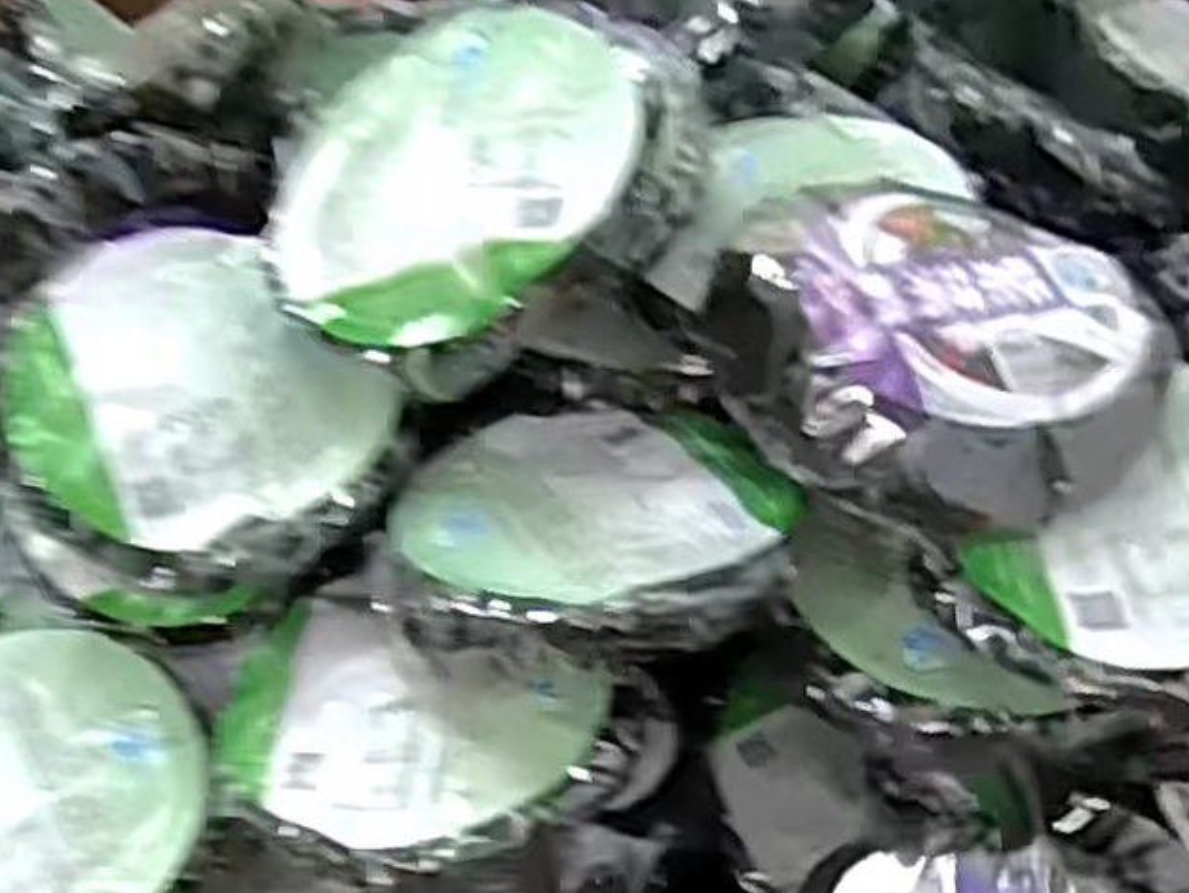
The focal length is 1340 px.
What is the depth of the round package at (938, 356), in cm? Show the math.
Edges: (715, 272), (1154, 437)
Real span ≈ 17.4 cm
Span in pixels = √((1154 - 715)² + (437 - 272)²) = 469 px
Distance from the camera = focal length × real span / span in pixels = 1340 × 17.4 / 469 = 49.7 cm
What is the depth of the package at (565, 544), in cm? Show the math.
Edges: (385, 521), (787, 537)
Real span ≈ 15.7 cm
Span in pixels = √((787 - 385)² + (537 - 521)²) = 402 px
Distance from the camera = focal length × real span / span in pixels = 1340 × 15.7 / 402 = 52.3 cm
